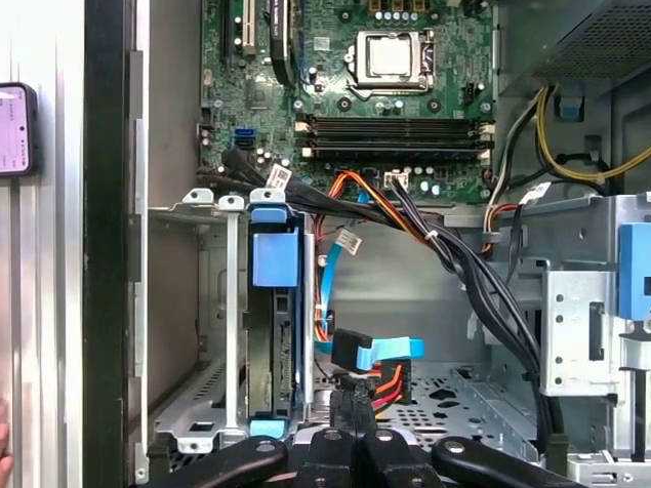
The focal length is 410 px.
How far is the point at (x=516, y=442) from me, looking through this camera?
Answer:
222 mm.
For the point at (x=73, y=191) and the point at (x=494, y=308), whose distance to the camera is larger?
Answer:
The point at (x=73, y=191).
Along the viewing direction, how far away is the point at (x=333, y=301)?
Answer:
357 mm.
How far from the camera would you say the point at (x=36, y=157) is?
Answer:
348 mm.
Find the real distance, not the image one, between the point at (x=494, y=308) and the point at (x=516, y=442).
Answer:
74 mm.
How far does the point at (x=333, y=301) sit from the point at (x=4, y=314)?
Answer:
293 mm.
In this picture, how far from the camera is the point at (x=4, y=314)?
Answer:
357 mm.
